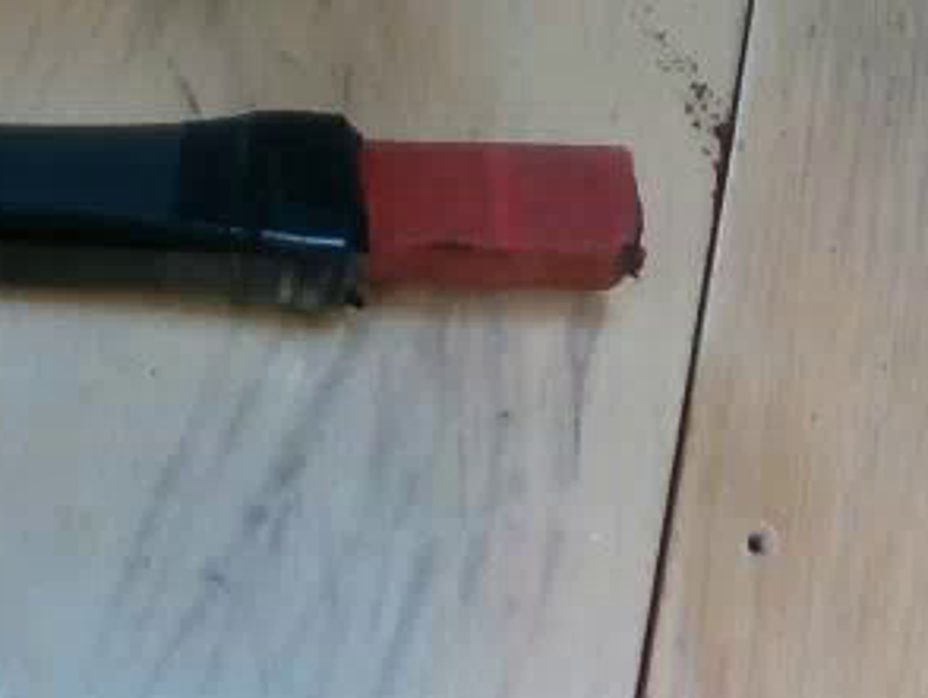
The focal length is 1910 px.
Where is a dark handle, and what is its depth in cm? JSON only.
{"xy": [238, 206], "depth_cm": 30.6}
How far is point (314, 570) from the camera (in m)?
0.312
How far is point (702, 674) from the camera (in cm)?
32.4
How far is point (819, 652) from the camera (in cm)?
33.2
